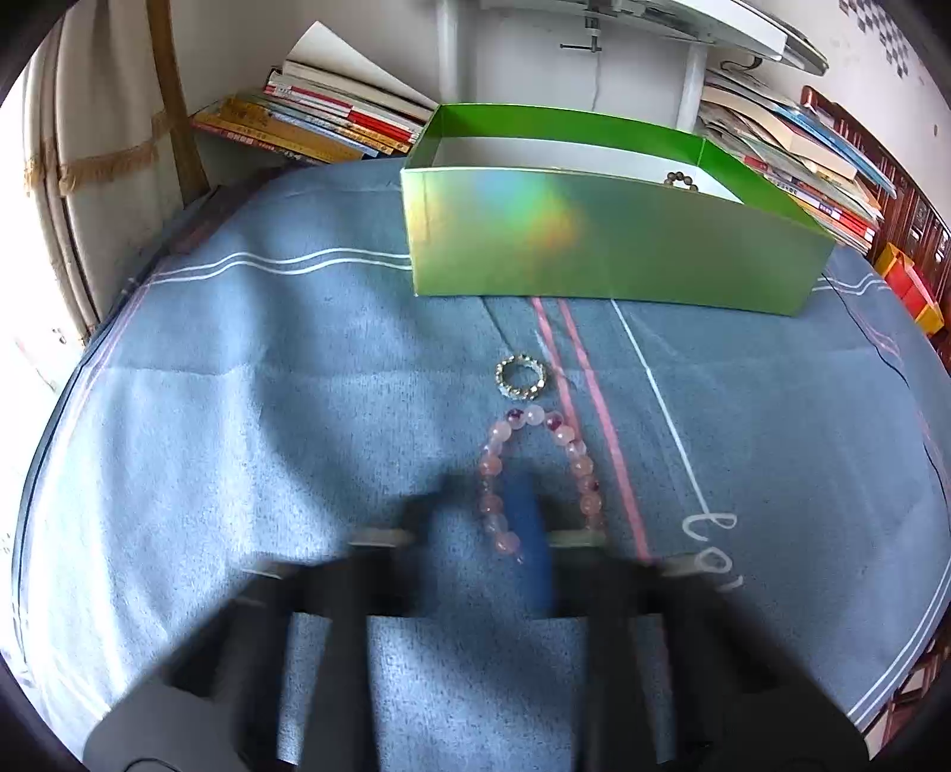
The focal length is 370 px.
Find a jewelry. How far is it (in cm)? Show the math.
Pixel: (513, 392)
Opposite edges: (495, 377), (545, 377)
Size in pixels = 545 − 495 = 50 px
Actual size ≈ 2.2 cm
Depth = focal length × actual size / size in pixels = 370 × 2.2 / 50 = 16.3 cm
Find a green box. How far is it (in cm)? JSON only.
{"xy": [497, 221], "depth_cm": 15.6}
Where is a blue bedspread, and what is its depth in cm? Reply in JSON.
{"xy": [275, 387], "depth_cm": 15.1}
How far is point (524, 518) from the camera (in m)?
0.119
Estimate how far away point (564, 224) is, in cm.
15.6
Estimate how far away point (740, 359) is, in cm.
16.6
